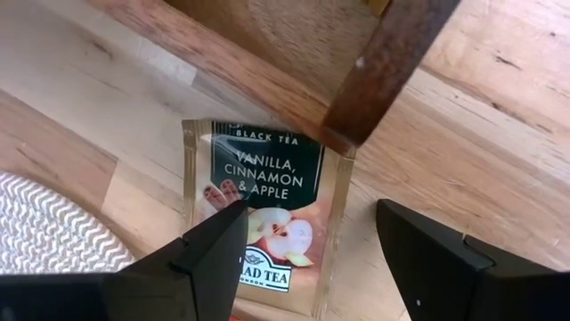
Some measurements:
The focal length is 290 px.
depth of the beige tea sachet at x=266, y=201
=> 10.0 cm
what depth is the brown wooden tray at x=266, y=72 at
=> 9.3 cm
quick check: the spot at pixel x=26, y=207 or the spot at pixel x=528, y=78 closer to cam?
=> the spot at pixel x=528, y=78
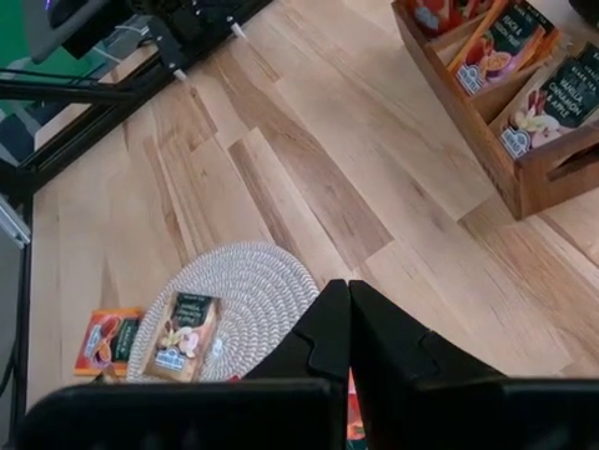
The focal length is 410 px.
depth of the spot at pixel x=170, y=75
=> 60.9 cm
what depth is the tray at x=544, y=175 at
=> 24.6 cm
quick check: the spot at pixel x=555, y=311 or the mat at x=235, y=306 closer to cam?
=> the spot at pixel x=555, y=311
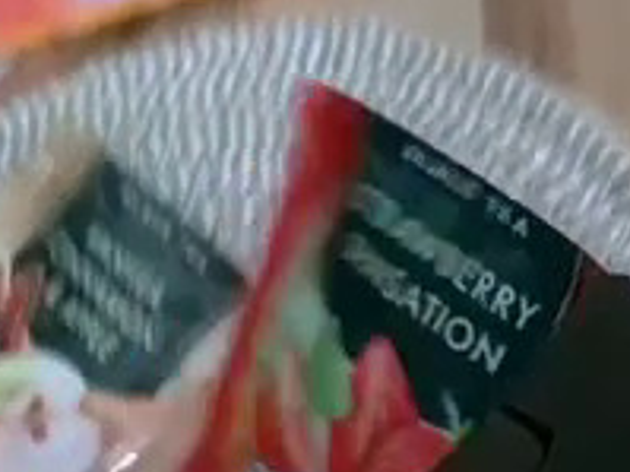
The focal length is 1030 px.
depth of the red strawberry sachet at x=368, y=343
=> 17.1 cm
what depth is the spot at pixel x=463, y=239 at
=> 17.3 cm
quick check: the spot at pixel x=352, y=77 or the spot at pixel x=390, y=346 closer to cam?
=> the spot at pixel x=390, y=346
